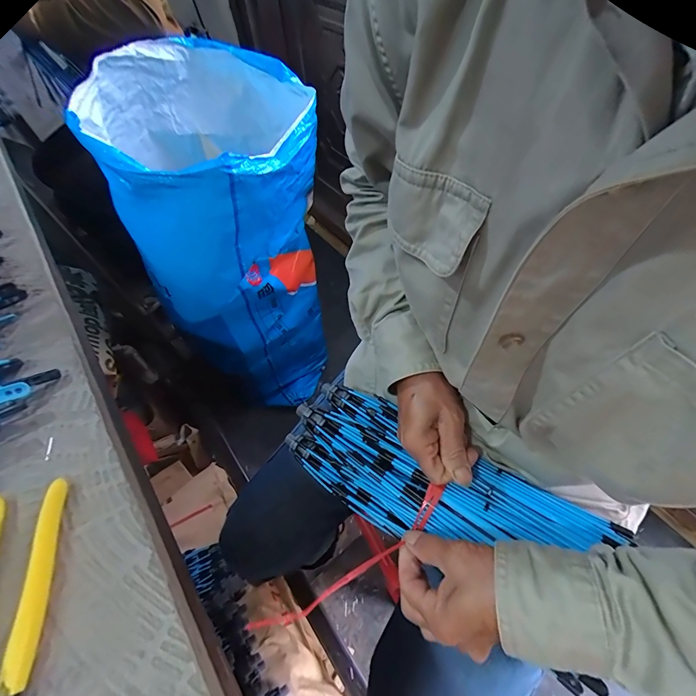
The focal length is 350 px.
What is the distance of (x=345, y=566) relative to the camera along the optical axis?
0.847 m

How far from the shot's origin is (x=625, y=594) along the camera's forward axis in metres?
0.196

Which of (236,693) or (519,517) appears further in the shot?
(519,517)

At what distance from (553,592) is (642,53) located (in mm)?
264

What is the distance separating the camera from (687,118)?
102 millimetres

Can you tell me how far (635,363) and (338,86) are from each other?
135.3 cm

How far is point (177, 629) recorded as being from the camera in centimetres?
19.2

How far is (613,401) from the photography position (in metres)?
0.166

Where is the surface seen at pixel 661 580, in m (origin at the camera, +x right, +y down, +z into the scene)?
(0.179, 0.133, 0.198)

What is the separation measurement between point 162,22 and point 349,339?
0.876 meters

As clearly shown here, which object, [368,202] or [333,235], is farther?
[333,235]

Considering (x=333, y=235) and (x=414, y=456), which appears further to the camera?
(x=333, y=235)

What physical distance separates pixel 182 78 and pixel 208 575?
0.933 metres

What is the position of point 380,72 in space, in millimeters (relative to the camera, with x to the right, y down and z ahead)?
(20, -168, 211)

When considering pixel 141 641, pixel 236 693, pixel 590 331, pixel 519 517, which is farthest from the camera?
pixel 519 517

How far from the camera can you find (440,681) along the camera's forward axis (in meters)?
0.311

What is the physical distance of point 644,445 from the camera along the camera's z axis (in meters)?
0.166

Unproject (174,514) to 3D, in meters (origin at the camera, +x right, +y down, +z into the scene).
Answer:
(-0.374, 0.360, 0.748)

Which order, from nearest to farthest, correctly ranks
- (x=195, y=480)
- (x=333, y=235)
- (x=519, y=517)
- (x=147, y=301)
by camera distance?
1. (x=519, y=517)
2. (x=195, y=480)
3. (x=147, y=301)
4. (x=333, y=235)

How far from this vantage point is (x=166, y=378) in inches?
35.03

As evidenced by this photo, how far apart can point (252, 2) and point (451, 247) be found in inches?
55.90

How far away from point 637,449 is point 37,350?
0.438m

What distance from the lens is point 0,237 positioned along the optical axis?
38.3 cm
